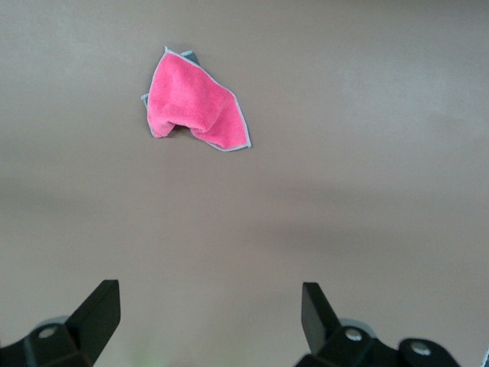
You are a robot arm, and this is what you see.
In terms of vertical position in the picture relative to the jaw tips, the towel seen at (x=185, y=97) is further up.
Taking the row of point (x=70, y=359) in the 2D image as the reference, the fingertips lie above it.
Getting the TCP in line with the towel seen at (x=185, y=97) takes 64 mm to the left and 144 mm up.
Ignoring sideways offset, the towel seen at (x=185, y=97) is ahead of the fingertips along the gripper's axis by 349 mm.
